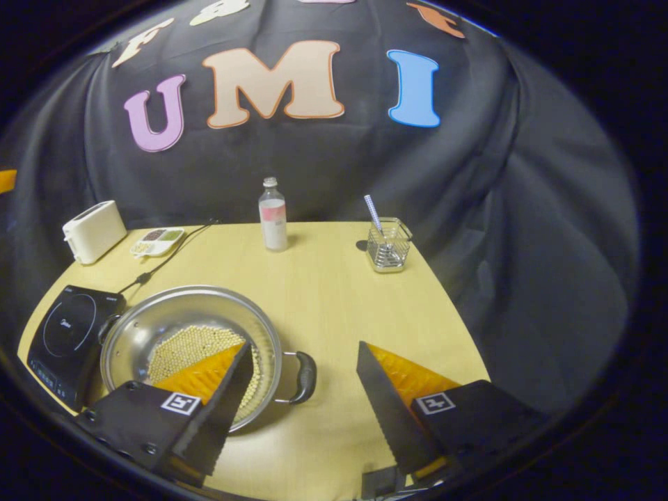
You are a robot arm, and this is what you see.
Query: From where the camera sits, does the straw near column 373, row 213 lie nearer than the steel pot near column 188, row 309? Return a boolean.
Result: False
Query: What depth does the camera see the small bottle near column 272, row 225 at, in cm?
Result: 49.4 cm.
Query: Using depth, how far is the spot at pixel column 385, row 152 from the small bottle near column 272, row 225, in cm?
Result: 39.0 cm.
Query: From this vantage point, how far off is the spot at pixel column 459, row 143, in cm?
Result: 53.9 cm.
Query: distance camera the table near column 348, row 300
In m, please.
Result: 0.398 m.
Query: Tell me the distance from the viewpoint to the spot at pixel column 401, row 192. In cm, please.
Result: 64.6 cm.
